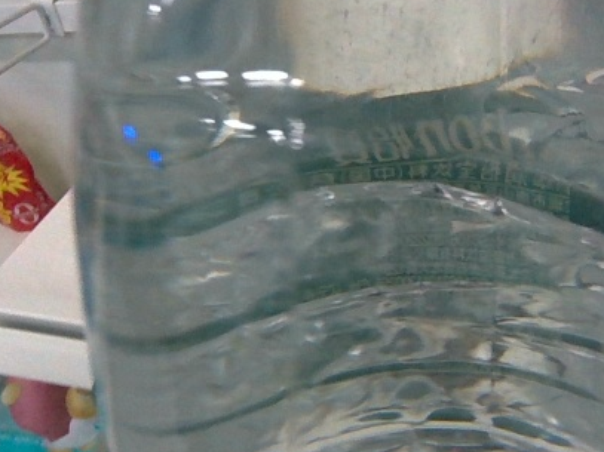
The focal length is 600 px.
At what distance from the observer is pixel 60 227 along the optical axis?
36.2cm

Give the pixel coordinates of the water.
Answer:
(440,300)

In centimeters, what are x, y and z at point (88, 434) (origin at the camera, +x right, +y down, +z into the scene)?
(-17.8, 17.6, 51.7)

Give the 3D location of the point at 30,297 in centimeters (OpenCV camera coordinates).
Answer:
(-14.5, 3.8, 33.2)

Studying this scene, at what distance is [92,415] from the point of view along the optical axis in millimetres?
528

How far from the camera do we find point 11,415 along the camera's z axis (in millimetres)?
532

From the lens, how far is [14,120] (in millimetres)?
743

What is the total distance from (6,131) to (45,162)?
0.238 ft

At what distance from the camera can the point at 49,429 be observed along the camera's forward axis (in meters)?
0.52

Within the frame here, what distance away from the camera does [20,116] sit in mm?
739

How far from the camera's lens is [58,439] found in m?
0.51

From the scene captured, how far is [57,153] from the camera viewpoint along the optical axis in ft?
2.51
